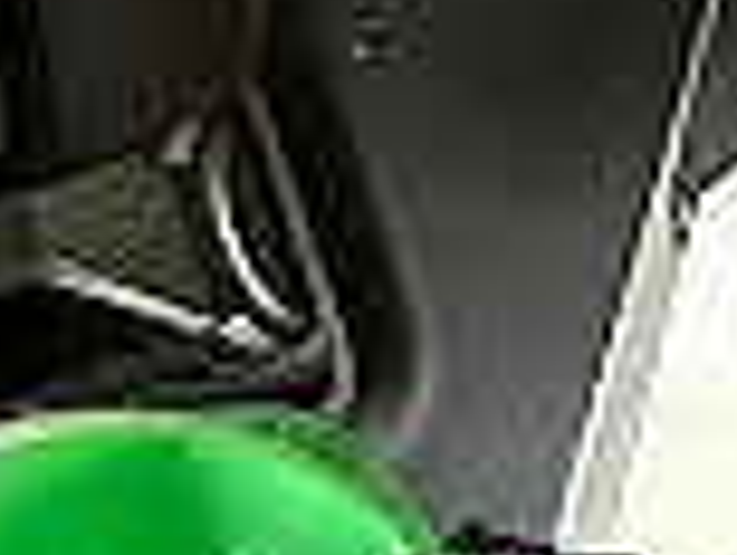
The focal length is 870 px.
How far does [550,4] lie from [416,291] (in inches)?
5.94

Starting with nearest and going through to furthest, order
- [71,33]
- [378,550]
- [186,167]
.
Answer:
[378,550]
[186,167]
[71,33]

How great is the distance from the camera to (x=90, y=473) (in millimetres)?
154

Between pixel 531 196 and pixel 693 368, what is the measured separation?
0.35m

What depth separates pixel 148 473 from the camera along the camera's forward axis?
0.16m

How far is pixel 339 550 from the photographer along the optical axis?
15.7 centimetres

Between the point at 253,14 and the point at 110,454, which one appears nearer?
the point at 110,454

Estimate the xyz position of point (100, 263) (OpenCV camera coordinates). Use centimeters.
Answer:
(-10.5, -0.6, 33.5)

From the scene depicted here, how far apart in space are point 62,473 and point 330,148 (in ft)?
1.00

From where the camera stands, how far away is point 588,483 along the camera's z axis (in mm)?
420

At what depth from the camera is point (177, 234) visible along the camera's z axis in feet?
1.20

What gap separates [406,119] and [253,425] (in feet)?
1.01

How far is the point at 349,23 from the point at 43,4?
0.845 feet

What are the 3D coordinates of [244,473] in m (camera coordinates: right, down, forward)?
(-0.023, 0.036, 0.160)

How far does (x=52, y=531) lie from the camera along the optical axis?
0.16 metres

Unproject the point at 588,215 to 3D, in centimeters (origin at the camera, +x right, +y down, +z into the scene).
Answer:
(10.0, -2.9, 40.4)

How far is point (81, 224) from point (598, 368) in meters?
0.24

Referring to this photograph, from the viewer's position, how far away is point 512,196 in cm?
41.4

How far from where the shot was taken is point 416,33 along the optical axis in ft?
1.39

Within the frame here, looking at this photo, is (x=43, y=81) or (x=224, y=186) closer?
(x=224, y=186)

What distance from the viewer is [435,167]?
0.42 metres

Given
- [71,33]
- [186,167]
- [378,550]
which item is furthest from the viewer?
[71,33]

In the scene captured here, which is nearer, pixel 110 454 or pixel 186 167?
pixel 110 454
